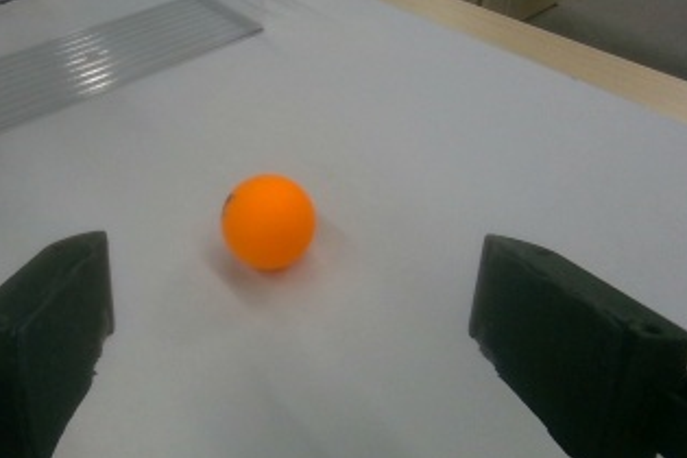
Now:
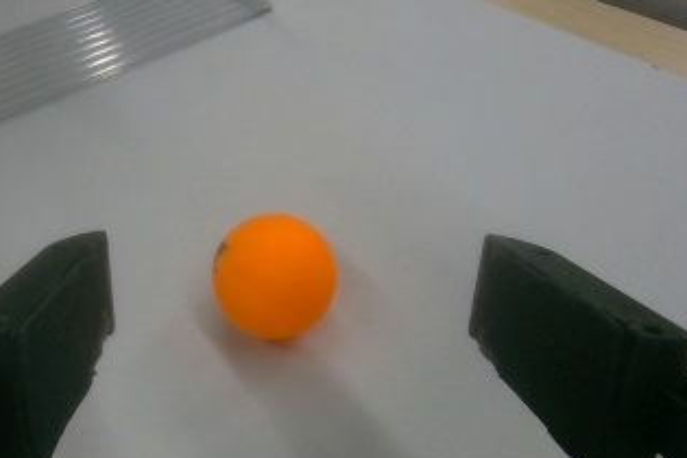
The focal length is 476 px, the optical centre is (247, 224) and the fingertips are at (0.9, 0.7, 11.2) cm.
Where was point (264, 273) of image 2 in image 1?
[262, 214]
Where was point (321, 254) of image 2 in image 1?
[305, 206]
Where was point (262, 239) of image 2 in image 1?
[262, 193]
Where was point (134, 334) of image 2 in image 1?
[155, 272]
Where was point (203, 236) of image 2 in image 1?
[211, 203]
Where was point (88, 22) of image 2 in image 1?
[108, 38]
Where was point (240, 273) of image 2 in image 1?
[244, 217]
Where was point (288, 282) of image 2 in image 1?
[280, 221]
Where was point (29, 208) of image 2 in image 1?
[64, 184]
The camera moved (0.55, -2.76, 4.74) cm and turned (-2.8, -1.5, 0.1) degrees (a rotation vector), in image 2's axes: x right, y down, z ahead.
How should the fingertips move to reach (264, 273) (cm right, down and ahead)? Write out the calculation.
In image 1: (262, 214)
Lens distortion: small
With the camera's turn undone = (262, 214) rotated by (2.8, 1.5, -0.1) degrees = (274, 191)
Disparity in y = 191 − 273 = -82 px
Pixels from centre = 191 − 224 = -33 px
Depth = (focal length × move down − pixels from centre × move ahead) / disparity = (476 × (-2.76) − (-33) × 4.74) / (-82) = (-1313.76 − (-156.42)) / (-82) = -1157.34 / (-82) = 14.1 cm
Right of the camera = (x − centre x) × depth / focal length = (264 − 247) × 14.1 / 476 = 0.5 cm
Down from the camera = (y − centre y) × depth / focal length = (273 − 224) × 14.1 / 476 = 1.5 cm
From the fingertips = (right, down, depth) − fingertips = (0.5, 1.5, 14.1) − (0.9, 0.7, 11.2) = (-0.4, 0.8, 2.9) cm
Between the fingers? no
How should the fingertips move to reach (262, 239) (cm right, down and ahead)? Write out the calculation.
In image 1: (262, 193)
Lens distortion: small
With the camera's turn undone = (262, 193) rotated by (2.8, 1.5, -0.1) degrees = (275, 169)
Disparity in y = 169 − 239 = -70 px
Pixels from centre = 169 − 224 = -55 px
Depth = (focal length × move down − pixels from centre × move ahead) / disparity = (476 × (-2.76) − (-55) × 4.74) / (-70) = (-1313.76 − (-260.7)) / (-70) = -1053.06 / (-70) = 15.0 cm
Right of the camera = (x − centre x) × depth / focal length = (262 − 247) × 15.0 / 476 = 0.5 cm
Down from the camera = (y − centre y) × depth / focal length = (239 − 224) × 15.0 / 476 = 0.5 cm
From the fingertips = (right, down, depth) − fingertips = (0.5, 0.5, 15.0) − (0.9, 0.7, 11.2) = (-0.4, -0.2, 3.8) cm
Between the fingers? no
